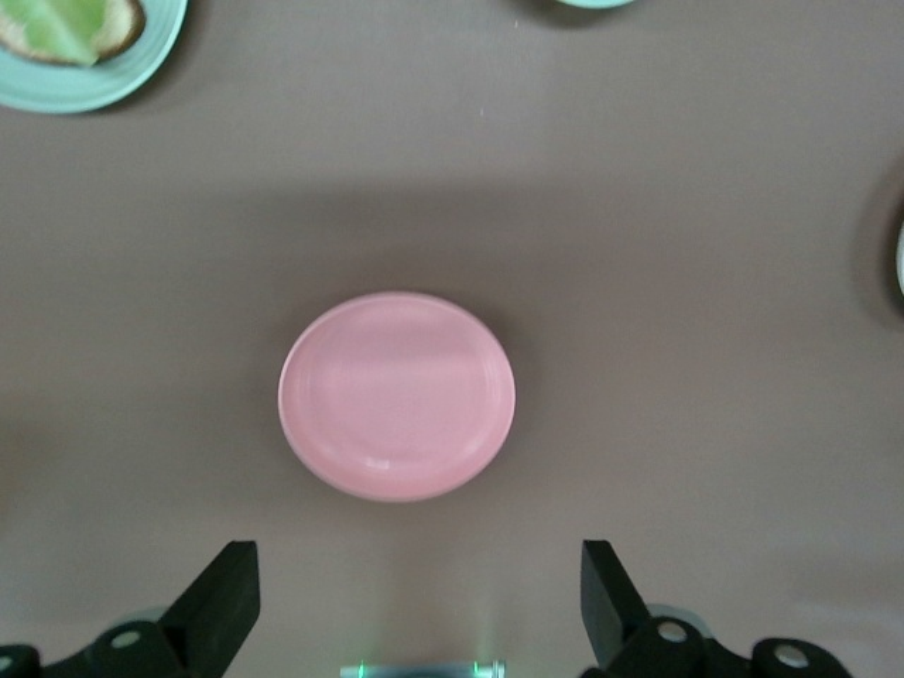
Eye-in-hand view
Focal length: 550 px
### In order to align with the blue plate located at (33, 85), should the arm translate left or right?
From what I can see, left.

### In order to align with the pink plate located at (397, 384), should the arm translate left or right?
From what I can see, left.

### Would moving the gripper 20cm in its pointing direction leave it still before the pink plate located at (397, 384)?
yes

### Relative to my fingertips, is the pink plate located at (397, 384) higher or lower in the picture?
In the picture, the pink plate located at (397, 384) appears higher than the fingertips.

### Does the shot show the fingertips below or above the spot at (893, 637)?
In the shot, the fingertips are above the spot at (893, 637).

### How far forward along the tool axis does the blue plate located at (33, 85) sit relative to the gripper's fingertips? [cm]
Estimated 21.2cm.

